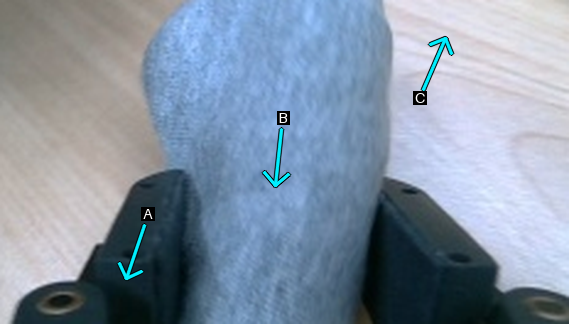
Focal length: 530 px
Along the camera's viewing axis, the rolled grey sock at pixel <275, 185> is 8.0 centimeters out.
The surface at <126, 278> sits 6.9 centimeters from the camera.
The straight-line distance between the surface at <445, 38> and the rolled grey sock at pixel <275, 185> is 8.4 centimeters.
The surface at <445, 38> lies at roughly 14.4 centimeters from the camera.
